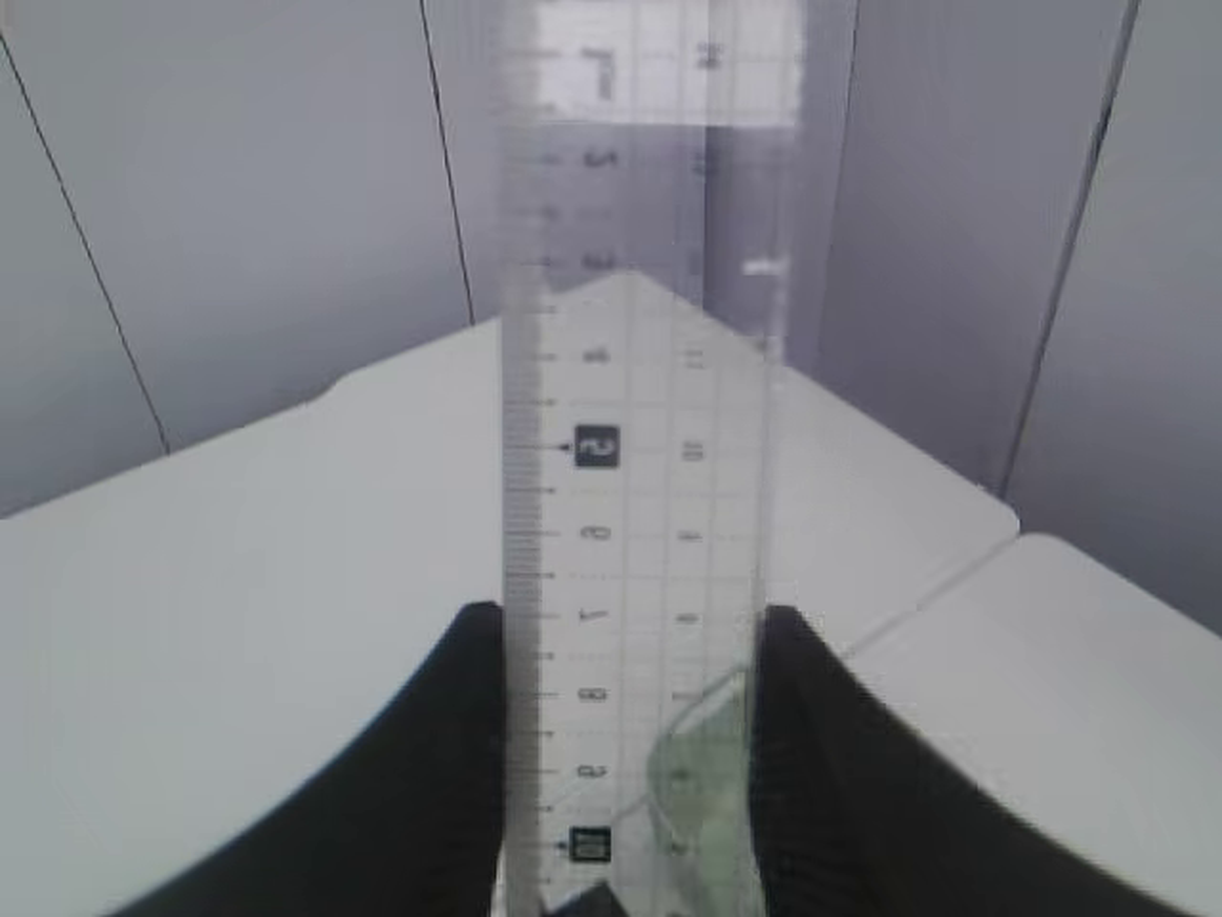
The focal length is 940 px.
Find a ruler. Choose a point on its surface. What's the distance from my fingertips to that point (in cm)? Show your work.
Where the fingertips would meet: pixel (629, 675), depth ~ 12.0 cm
Ruler: pixel (638, 430), depth ~ 11.0 cm
Ahead = object depth - fingertip depth = 11.0 - 12.0 = -1.0 cm
Right of the fingertips ~ 0.1 cm
Down from the fingertips ~ -3.1 cm
Total distance = sqrt(ahead**2 + right**2 + down**2) = sqrt((-1.0)**2 + 0.1**2 + (-3.1)**2) = 3.3 cm
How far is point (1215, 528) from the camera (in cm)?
92.5
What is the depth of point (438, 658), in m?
0.102
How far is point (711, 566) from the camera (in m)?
0.114
